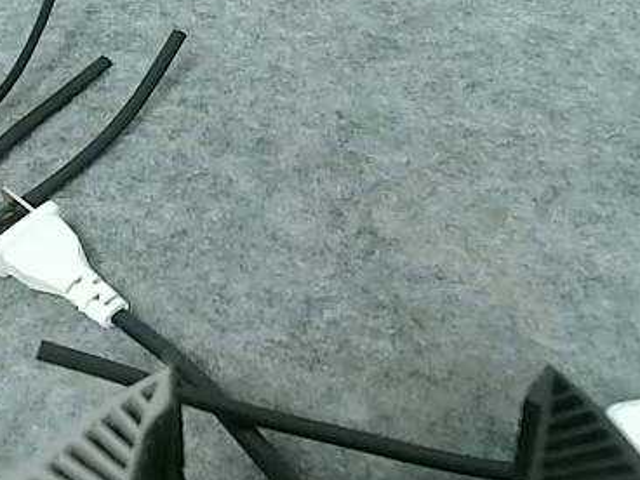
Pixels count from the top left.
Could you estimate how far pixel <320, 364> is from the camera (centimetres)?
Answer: I'd say 20.6 cm.
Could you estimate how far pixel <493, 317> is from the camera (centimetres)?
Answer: I'd say 22.0 cm.
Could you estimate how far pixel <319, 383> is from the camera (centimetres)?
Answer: I'd say 20.3 cm.
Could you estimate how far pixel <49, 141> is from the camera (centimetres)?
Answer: I'd say 24.7 cm.
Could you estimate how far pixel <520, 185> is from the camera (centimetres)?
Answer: I'd say 25.2 cm.
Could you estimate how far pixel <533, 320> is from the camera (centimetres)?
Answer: I'd say 22.1 cm.
